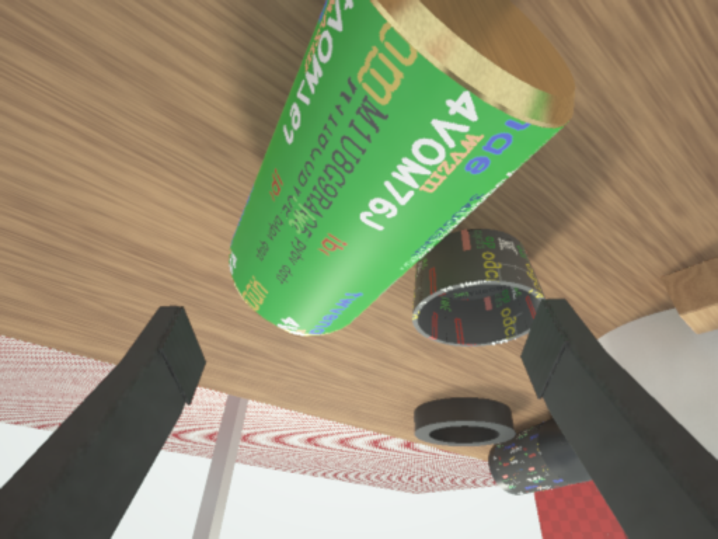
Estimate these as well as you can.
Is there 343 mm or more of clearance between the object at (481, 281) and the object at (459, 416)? nope
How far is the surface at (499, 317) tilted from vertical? 6°
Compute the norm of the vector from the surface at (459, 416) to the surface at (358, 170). 357 mm
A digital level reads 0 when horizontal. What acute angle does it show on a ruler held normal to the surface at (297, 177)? 43°
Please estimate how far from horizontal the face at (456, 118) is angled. 7°
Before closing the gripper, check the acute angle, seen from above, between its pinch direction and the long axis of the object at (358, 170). 62°
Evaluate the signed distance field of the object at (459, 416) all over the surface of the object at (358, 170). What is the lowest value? 262 mm
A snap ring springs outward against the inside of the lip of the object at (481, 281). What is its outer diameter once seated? 62 mm
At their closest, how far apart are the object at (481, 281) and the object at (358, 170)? 27 mm
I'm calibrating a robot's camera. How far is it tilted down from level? 36°
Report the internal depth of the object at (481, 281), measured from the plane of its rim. 29 mm
